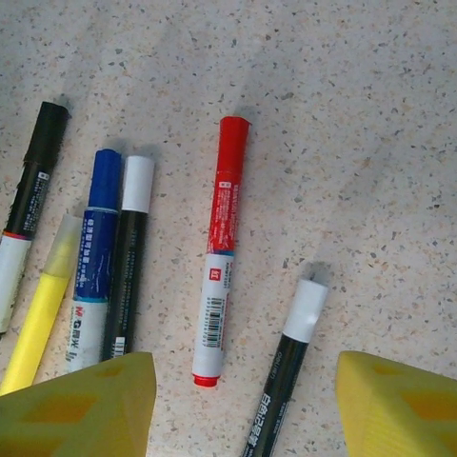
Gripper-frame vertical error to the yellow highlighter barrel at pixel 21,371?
Go 9.0 centimetres down.
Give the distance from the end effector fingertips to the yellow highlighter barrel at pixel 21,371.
Looks like 17.4 centimetres.
